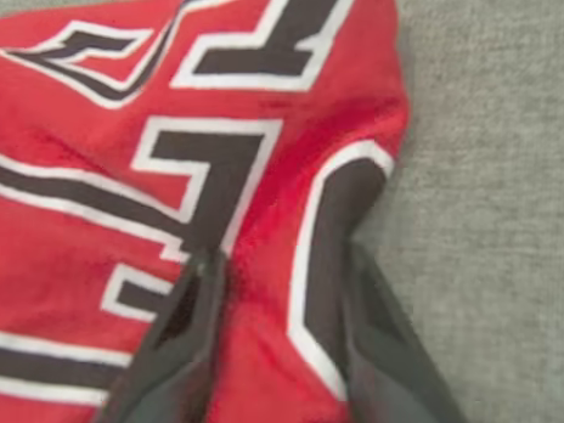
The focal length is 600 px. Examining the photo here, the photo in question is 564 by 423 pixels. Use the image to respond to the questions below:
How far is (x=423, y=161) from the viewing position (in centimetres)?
10.4

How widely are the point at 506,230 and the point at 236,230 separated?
42mm

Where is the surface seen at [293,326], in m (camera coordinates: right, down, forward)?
(0.002, 0.016, 0.085)

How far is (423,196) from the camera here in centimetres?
10.0

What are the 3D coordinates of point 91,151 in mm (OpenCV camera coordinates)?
(-35, -11, 109)

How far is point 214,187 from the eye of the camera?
3.86 inches

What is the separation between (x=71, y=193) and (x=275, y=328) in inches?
1.92

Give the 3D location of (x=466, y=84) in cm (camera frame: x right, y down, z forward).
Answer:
(3.2, -2.2, 10.7)

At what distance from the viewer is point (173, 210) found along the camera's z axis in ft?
0.330

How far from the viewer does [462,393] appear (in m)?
0.083

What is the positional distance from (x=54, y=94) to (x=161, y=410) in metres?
0.075

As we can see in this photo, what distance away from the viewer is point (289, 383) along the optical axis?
3.22 inches

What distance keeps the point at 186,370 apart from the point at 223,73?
48 mm

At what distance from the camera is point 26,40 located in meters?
0.138

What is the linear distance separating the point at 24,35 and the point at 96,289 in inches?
2.93

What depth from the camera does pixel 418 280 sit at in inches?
3.68

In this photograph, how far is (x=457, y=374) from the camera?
0.084 m
